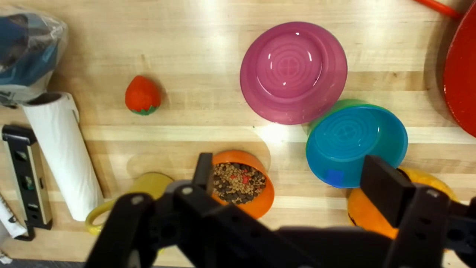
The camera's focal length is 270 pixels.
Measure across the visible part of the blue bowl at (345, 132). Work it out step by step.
Actual size ≈ 12.1 cm
Opposite edges: (308, 164), (397, 118)
Apparent size = sqrt((397 - 308)^2 + (164 - 118)^2) = 100 px
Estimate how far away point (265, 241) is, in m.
0.079
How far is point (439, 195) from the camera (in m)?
0.113
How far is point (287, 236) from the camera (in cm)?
9.1
